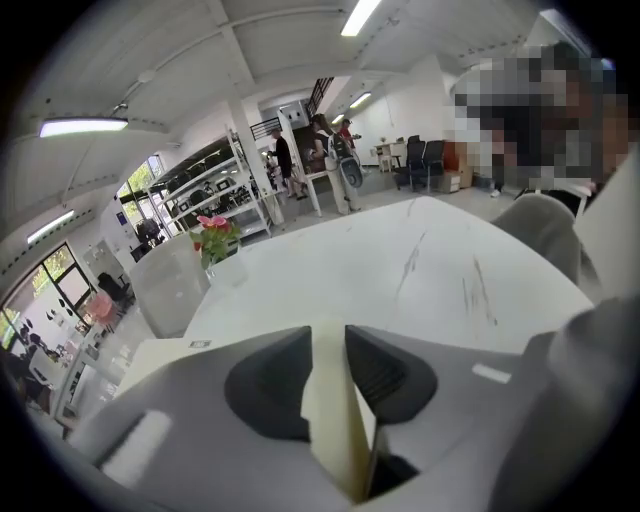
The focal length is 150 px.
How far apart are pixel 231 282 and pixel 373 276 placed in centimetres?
29.4

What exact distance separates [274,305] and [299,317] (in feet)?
0.187

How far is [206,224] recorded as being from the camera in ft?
0.840

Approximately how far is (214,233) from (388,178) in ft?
12.069

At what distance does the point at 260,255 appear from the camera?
39.6 cm

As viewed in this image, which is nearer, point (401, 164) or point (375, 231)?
point (375, 231)

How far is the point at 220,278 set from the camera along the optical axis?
0.279 m

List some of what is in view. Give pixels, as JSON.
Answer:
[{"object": "folder", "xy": [336, 401]}, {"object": "shelves", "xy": [228, 211]}]

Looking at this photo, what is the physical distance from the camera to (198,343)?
0.189 m

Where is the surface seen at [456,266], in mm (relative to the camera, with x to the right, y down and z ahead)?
(219, 22, 198)

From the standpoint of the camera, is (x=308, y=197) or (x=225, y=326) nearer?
(x=225, y=326)

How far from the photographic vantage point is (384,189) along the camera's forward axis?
318.0 centimetres

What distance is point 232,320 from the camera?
22.5cm

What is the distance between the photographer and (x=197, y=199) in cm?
218.3

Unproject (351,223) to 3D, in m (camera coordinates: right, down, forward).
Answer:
(0.080, -0.084, 0.416)

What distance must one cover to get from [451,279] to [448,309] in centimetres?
5.7

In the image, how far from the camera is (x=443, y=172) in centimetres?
216.4

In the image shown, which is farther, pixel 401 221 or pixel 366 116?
pixel 366 116
